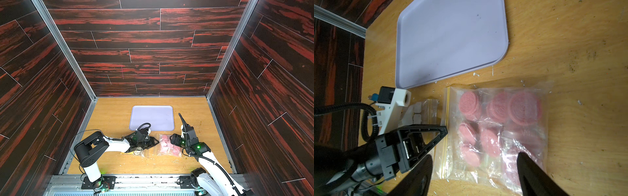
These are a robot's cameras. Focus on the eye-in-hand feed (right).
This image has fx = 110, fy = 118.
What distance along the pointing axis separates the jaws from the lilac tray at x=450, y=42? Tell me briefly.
238 mm from the fingertips.

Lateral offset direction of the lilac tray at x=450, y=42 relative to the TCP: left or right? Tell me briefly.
Should be left.

